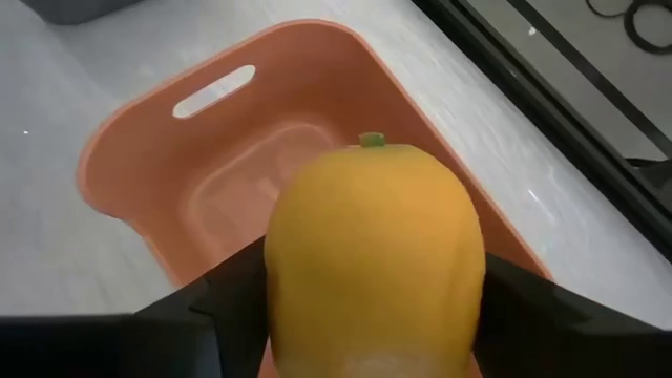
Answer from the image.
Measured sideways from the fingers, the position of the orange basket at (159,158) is 10.5 cm to the left.
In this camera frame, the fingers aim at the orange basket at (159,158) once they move up.
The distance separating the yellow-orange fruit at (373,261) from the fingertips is 3.9 cm.
